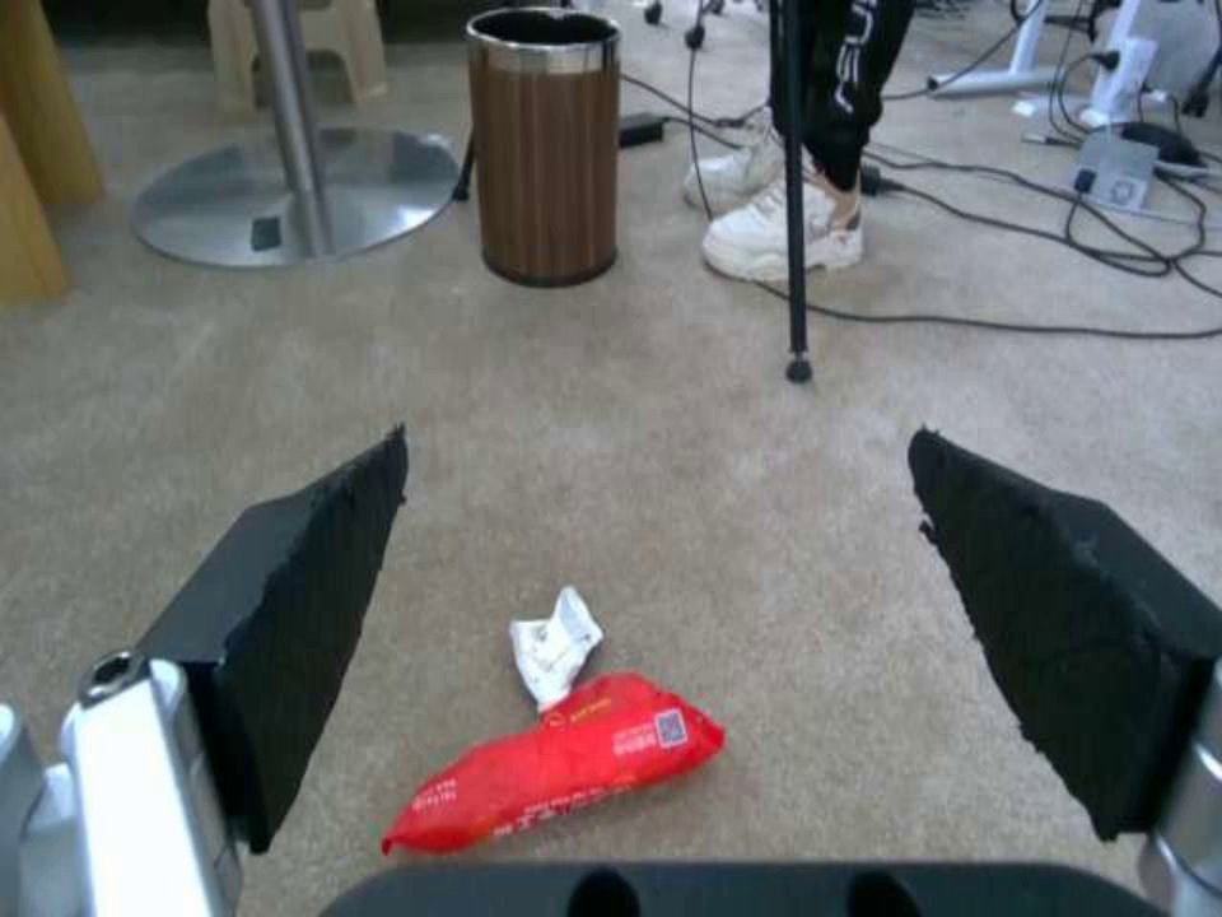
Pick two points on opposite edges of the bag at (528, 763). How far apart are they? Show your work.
Physical size ~ 21.2 cm
Endpoints: (408, 804), (695, 707)
Apparent size = sqrt((695 - 408)**2 + (804 - 707)**2) = 303 px
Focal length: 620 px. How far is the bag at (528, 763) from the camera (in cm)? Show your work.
Depth = focal length * physical size / apparent size = 620 * 21.2 / 303 = 43.4 cm
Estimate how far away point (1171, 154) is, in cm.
146.5
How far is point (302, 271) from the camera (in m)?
0.972
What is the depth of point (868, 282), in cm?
100.9
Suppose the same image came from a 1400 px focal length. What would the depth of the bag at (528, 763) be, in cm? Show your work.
Depth = focal length * physical size / apparent size = 1400 * 21.2 / 303 = 98.0 cm
